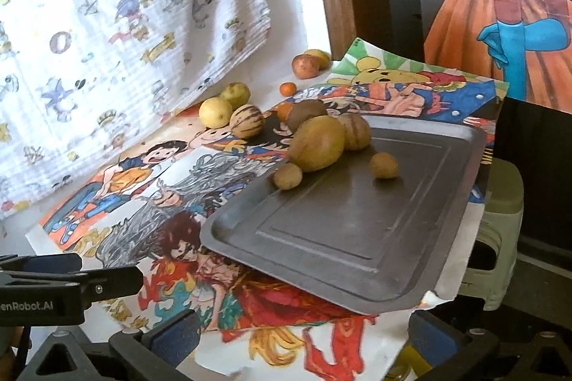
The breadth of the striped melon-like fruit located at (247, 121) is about 5.3 cm.
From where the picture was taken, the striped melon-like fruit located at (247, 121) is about 42.6 cm away.
